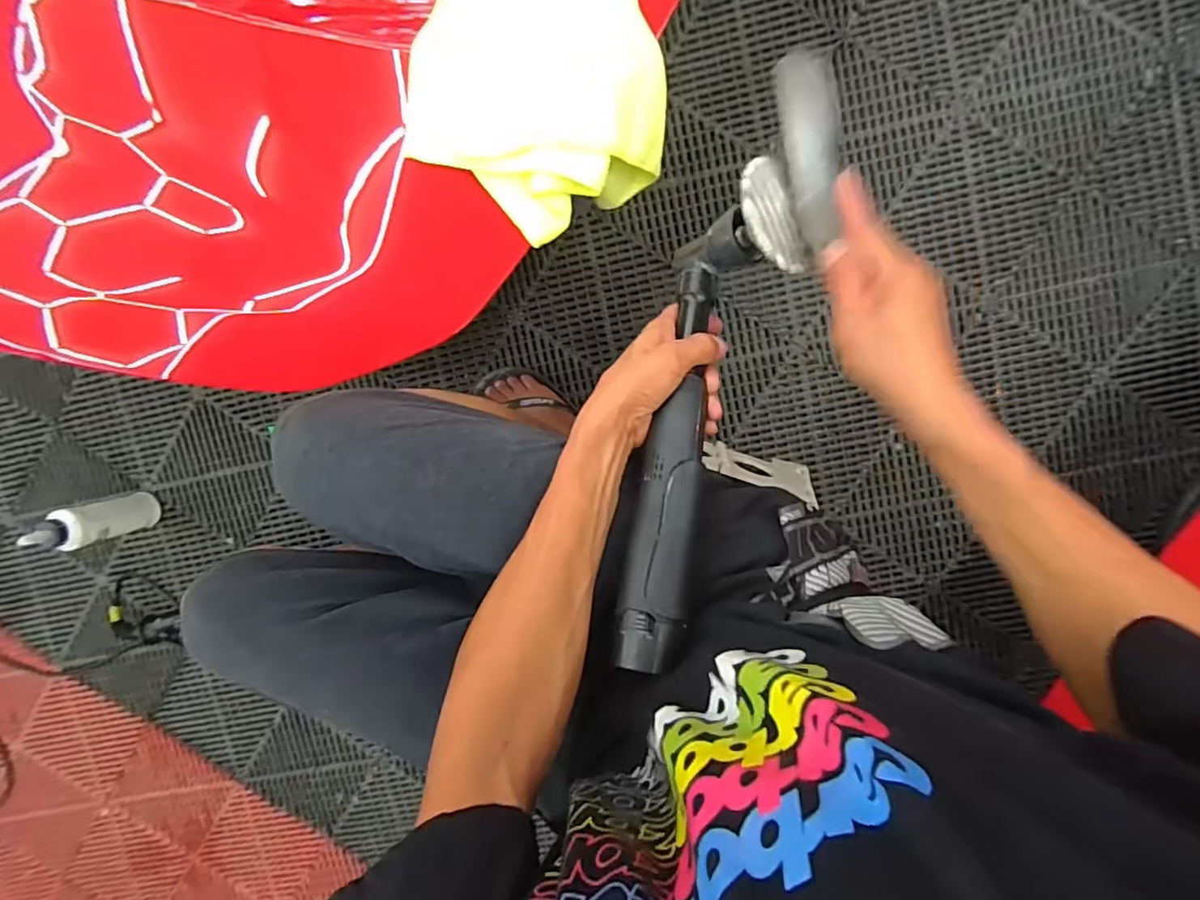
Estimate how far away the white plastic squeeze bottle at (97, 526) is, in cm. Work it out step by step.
Edge pixels: (15, 541), (162, 507)
Physical span ≈ 24.9 cm
Span in pixels = √((162 - 15)² + (541 - 507)²) = 151 px
Focal length ≈ 570 px
Depth = focal length × physical span / span in pixels = 570 × 24.9 / 151 = 94.0 cm
